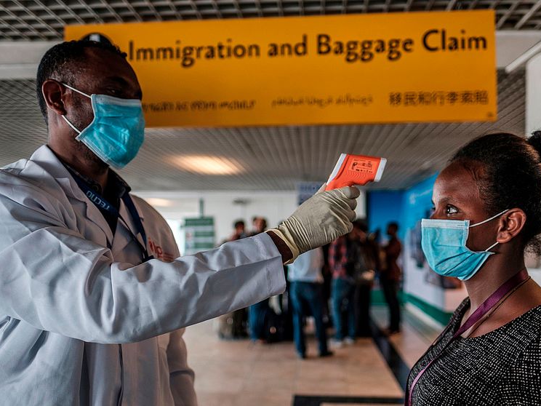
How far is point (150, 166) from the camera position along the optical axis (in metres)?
9.12

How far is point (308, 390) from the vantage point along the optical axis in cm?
512

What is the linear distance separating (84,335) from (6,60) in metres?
2.41

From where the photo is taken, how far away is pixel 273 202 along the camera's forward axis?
16.3m

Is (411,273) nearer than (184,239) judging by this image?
Yes

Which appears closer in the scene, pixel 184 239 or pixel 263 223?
pixel 263 223

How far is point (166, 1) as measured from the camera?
2399mm

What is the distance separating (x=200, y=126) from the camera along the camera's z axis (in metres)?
2.52

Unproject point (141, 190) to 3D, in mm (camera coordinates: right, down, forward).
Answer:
(-3361, -332, 12768)

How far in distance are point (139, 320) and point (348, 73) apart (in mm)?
1730

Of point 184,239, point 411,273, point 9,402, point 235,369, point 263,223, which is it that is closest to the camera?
point 9,402

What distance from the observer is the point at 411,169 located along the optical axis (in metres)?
9.77

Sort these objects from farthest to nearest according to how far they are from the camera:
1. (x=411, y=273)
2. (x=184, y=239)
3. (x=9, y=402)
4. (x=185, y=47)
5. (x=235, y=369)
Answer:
1. (x=184, y=239)
2. (x=411, y=273)
3. (x=235, y=369)
4. (x=185, y=47)
5. (x=9, y=402)

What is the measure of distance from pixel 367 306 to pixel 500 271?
6.90m

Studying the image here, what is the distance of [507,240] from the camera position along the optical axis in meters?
1.45

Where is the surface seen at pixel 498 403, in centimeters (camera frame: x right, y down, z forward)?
(58, 51, 123)

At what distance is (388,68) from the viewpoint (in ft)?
7.74

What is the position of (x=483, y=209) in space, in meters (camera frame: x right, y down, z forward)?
(0.65, 0.02, 1.47)

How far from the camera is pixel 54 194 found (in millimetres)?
1378

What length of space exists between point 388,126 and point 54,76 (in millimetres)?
4828

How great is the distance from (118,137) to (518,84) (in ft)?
10.2

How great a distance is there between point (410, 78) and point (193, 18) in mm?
1173

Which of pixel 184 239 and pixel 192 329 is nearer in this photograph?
pixel 192 329
